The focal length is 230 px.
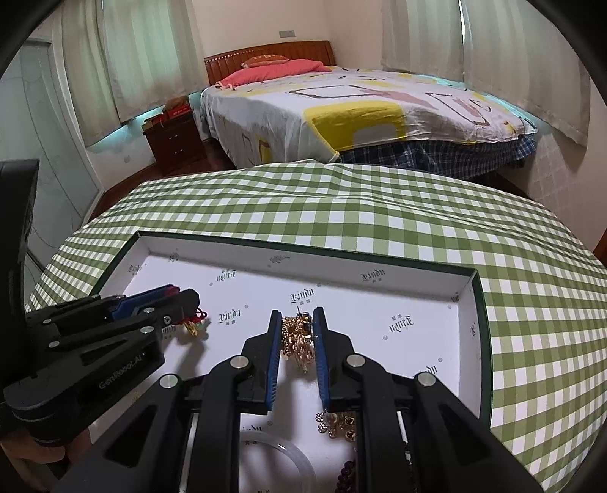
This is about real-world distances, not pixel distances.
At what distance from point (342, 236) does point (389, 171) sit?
0.194 meters

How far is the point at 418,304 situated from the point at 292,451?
0.135 m

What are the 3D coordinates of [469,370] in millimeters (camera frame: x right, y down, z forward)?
(111, 70, 105)

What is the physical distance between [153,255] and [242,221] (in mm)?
117

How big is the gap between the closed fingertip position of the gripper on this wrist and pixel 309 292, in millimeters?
53

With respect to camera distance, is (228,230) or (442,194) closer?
(228,230)

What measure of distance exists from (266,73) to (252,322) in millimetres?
2016

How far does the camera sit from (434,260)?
0.597 ft

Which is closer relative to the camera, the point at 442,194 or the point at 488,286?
the point at 488,286

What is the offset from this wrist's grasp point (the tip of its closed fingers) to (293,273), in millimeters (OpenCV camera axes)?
(-3, -26, 59)

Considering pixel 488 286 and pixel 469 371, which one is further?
pixel 488 286

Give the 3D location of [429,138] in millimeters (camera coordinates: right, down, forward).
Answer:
(312, -284, 424)

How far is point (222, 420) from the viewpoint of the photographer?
0.165ft

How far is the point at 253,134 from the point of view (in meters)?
0.580

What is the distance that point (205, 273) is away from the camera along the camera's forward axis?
0.209 m

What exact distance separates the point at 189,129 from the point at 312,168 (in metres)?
1.875

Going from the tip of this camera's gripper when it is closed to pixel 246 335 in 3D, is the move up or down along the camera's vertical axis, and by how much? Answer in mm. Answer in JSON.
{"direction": "down", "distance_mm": 19}

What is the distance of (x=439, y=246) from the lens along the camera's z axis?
0.613 ft

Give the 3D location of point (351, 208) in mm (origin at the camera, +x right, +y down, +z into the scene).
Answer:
(55, -52, 223)

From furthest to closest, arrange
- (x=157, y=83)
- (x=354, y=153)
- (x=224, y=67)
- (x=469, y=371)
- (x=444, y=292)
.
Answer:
(x=224, y=67)
(x=157, y=83)
(x=354, y=153)
(x=444, y=292)
(x=469, y=371)

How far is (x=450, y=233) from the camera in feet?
0.628

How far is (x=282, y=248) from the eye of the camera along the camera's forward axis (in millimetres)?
175

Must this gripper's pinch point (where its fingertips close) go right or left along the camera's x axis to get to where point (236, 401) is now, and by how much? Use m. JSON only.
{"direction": "left", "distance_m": 0.020}

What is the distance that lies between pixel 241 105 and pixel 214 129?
1012 mm

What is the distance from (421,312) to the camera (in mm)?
153

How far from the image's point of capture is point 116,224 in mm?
323

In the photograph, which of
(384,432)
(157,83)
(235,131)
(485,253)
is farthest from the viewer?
(157,83)
